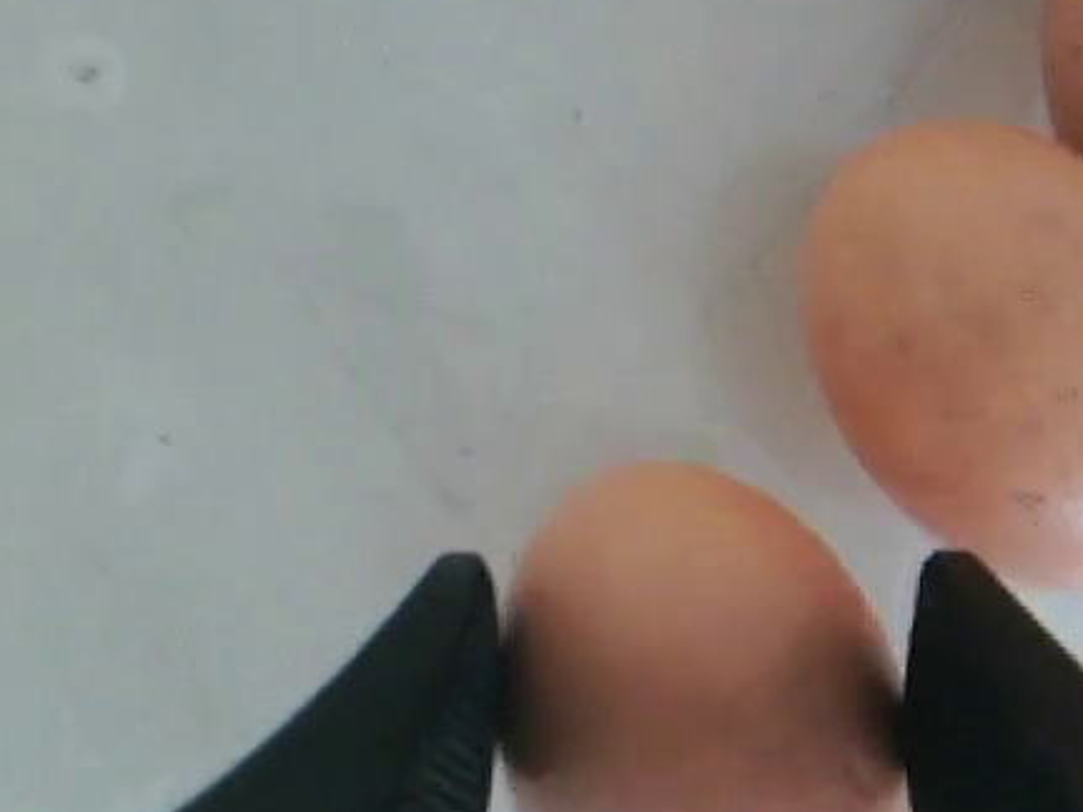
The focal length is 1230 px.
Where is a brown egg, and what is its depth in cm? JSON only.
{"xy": [690, 718], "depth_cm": 9.3}
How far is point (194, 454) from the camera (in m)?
0.142
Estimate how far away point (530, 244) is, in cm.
15.3
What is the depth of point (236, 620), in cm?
14.5
